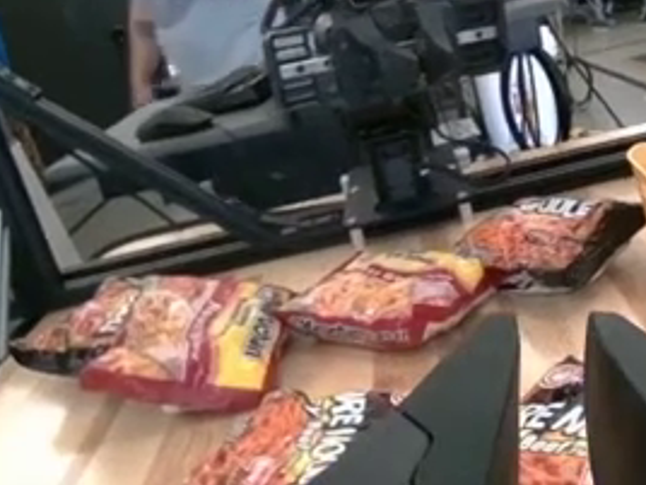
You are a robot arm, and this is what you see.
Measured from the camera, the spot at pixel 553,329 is 19.6 in away.
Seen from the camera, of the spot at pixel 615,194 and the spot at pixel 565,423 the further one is the spot at pixel 615,194.
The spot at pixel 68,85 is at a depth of 152.3 in.
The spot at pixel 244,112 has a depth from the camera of 51.9 in.
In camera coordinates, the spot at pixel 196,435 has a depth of 20.3 in.
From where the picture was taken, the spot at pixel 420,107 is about 29.1 in away.
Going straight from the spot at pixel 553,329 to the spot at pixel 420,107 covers 12.2 in.
